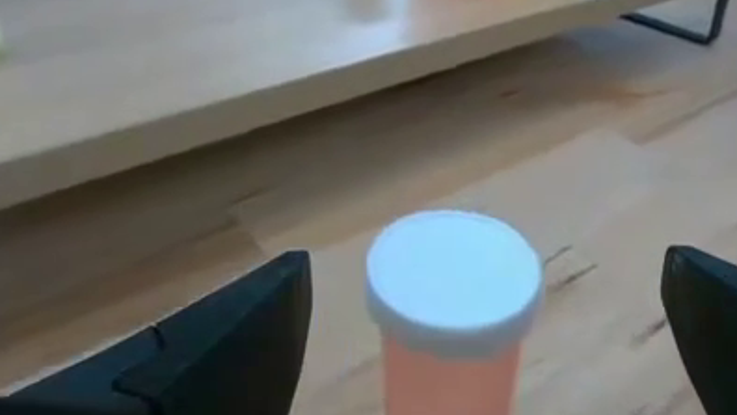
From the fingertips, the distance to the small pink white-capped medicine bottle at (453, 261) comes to 1.8 centimeters.
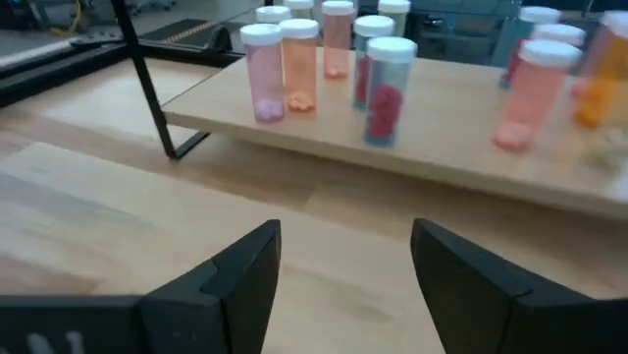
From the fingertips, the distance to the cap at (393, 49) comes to 12.6 centimeters.
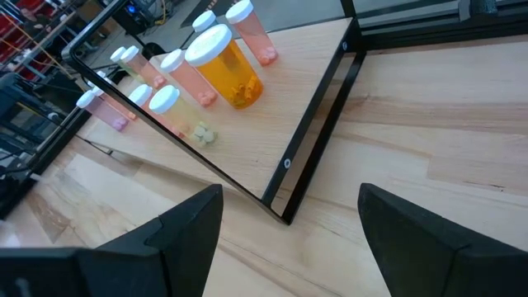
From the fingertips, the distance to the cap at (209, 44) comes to 13.8 centimeters.
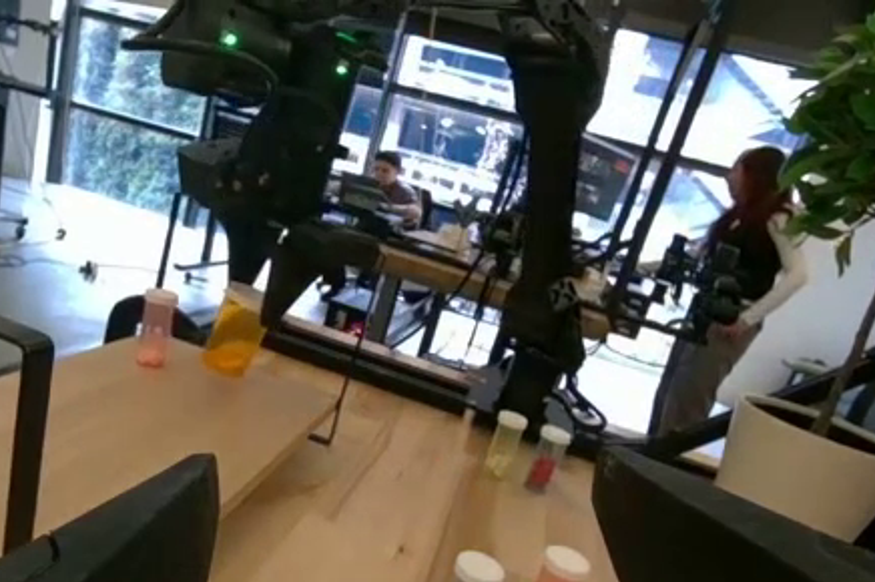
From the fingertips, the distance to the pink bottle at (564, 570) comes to 31.3 centimeters.
